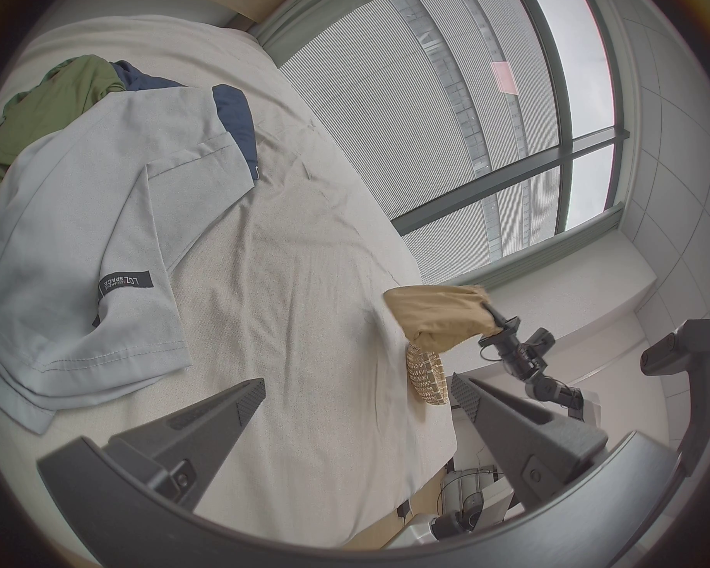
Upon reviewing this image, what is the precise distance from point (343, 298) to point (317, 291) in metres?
0.08

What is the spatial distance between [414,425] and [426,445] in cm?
12.6

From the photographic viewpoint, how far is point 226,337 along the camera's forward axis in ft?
0.64

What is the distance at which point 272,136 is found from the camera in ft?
1.32

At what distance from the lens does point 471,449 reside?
1713mm

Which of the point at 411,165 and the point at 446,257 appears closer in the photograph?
the point at 411,165

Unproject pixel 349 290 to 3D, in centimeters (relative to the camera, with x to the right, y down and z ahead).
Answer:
(-1.3, 1.6, 48.0)

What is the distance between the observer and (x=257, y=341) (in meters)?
0.23

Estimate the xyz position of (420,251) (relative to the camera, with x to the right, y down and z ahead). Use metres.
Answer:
(0.570, -0.284, 1.686)

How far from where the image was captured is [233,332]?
204 mm

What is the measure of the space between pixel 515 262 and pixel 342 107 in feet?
6.61

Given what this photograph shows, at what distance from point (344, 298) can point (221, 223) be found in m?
0.29

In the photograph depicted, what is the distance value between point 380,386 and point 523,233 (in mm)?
2078

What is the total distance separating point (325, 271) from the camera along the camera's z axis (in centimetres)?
41.9

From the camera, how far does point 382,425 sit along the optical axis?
15.02 inches

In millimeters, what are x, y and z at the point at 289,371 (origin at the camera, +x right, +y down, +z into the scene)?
(-89, 120, 256)

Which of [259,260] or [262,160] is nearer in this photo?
[259,260]

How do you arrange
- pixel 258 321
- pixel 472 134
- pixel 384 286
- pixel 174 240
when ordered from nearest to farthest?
1. pixel 174 240
2. pixel 258 321
3. pixel 384 286
4. pixel 472 134

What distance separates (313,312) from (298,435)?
0.636 ft

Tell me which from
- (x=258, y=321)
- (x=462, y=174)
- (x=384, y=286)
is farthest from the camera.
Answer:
(x=462, y=174)

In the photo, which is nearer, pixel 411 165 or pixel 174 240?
pixel 174 240

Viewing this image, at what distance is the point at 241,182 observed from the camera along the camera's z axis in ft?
0.88

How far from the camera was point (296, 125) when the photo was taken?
1.851 feet
